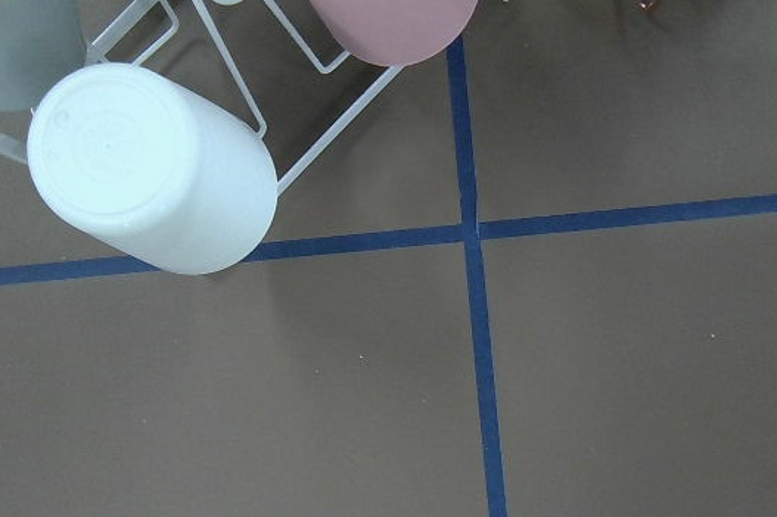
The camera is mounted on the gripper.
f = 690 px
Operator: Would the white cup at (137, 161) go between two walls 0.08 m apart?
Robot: yep
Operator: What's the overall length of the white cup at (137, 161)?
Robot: about 0.097 m
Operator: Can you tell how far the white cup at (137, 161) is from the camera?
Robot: about 0.225 m
